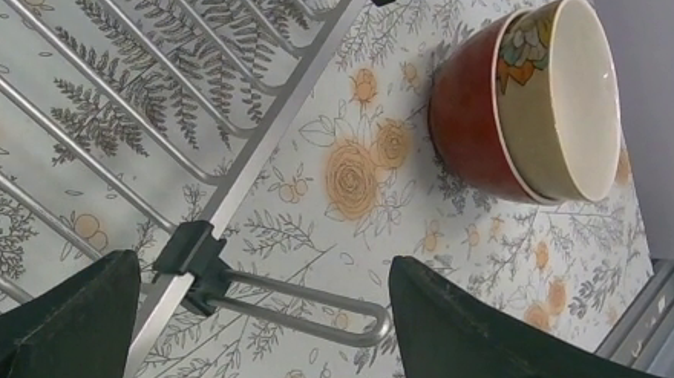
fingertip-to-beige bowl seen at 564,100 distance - 24.3 cm
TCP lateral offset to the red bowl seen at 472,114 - Right 11.3 cm
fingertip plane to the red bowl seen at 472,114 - 16.5 cm
